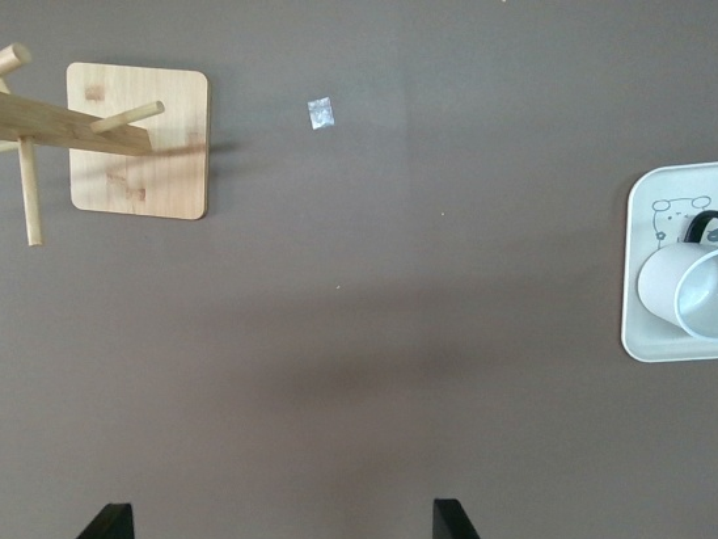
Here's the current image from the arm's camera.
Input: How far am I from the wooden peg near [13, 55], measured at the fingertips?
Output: About 25.2 centimeters
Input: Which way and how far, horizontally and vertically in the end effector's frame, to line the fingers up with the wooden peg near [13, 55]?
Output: Left: 14.0 centimeters, then up: 18.5 centimeters
